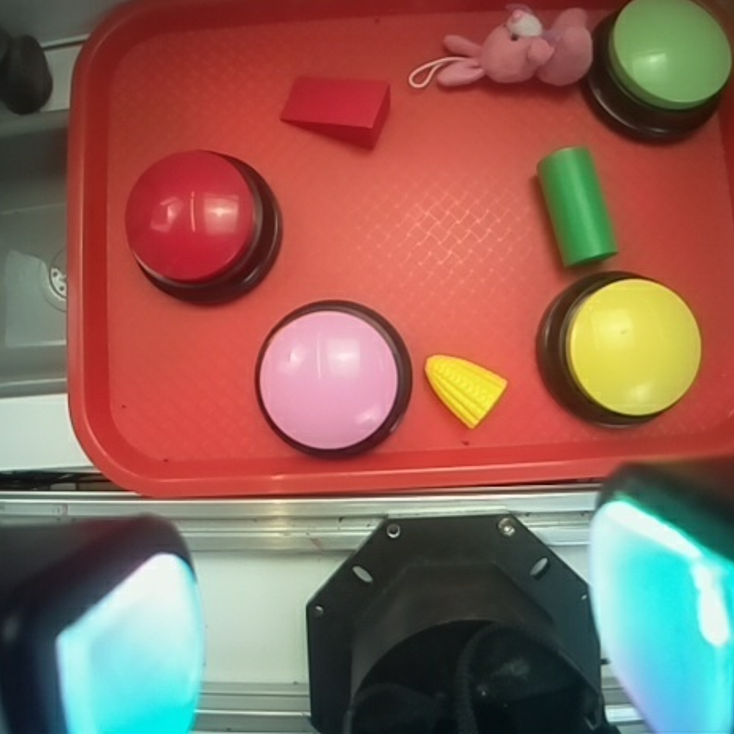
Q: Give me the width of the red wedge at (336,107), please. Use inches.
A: Probably around 1.3 inches.
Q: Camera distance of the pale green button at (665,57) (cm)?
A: About 27.6 centimetres from the camera.
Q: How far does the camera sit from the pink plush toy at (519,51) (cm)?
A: The camera is 28.2 centimetres from the pink plush toy at (519,51).
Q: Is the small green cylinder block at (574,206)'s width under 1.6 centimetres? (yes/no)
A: No
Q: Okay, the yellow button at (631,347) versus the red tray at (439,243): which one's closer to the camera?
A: The nearer one is the yellow button.
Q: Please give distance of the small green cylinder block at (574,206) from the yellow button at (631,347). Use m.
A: Just about 0.081 metres.
